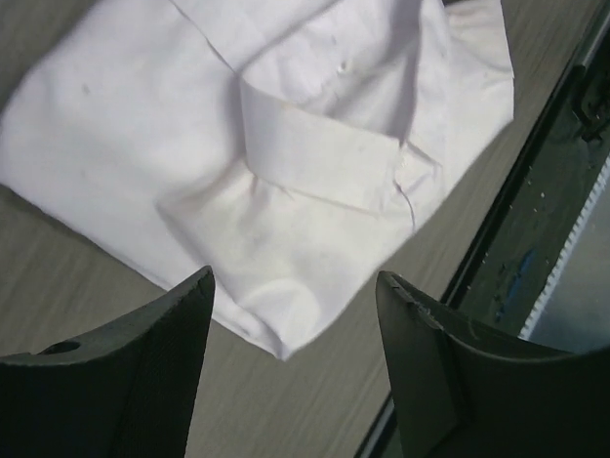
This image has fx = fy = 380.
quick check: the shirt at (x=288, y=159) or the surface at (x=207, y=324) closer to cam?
surface at (x=207, y=324)
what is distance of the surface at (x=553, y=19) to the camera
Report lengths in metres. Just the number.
0.359
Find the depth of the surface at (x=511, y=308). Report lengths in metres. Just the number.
0.404
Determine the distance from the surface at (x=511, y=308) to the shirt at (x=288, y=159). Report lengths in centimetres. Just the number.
32.0
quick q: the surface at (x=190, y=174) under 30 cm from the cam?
Yes.
